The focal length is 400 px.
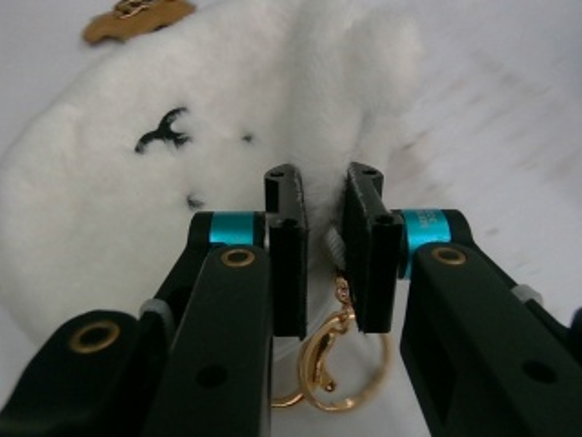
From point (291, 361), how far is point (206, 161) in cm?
8.2

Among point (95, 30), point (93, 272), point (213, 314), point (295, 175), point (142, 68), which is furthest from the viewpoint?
point (95, 30)

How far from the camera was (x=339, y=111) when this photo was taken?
0.366 ft

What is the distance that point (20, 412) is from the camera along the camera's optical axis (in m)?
0.05

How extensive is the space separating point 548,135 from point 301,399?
0.460ft

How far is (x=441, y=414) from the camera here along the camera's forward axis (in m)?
0.07

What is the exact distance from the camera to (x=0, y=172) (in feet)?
0.46

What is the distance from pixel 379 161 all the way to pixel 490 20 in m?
0.11

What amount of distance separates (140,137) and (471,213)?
0.13 m

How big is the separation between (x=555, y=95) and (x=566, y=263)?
0.08 metres

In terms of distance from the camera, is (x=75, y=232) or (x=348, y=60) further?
(x=75, y=232)

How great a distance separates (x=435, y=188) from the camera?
0.491ft

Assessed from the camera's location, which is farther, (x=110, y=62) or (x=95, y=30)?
(x=95, y=30)

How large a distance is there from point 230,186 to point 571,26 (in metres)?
0.18

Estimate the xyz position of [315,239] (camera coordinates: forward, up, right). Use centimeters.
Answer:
(11.5, -0.6, 0.7)

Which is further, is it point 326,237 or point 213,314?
point 326,237

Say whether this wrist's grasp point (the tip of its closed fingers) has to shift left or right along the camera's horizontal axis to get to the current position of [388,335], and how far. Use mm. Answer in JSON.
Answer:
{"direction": "right", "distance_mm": 22}

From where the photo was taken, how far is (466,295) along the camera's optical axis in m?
0.07

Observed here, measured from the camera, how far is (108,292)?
0.13 meters

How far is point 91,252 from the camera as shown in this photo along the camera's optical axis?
135mm

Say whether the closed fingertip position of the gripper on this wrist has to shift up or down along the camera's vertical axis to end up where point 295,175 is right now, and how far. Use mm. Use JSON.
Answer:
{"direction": "up", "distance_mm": 18}

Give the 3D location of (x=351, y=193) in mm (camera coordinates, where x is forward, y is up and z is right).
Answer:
(103, 6, 16)

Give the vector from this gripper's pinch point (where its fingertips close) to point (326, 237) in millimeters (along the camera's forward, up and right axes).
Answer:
(3, 1, 2)

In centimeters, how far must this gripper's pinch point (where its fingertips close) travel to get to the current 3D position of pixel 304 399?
4.7

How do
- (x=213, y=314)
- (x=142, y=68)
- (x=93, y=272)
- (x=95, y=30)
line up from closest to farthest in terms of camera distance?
1. (x=213, y=314)
2. (x=93, y=272)
3. (x=142, y=68)
4. (x=95, y=30)

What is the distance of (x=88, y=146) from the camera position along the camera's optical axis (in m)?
0.16

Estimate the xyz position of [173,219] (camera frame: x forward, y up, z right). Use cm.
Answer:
(14.4, 0.0, -4.3)
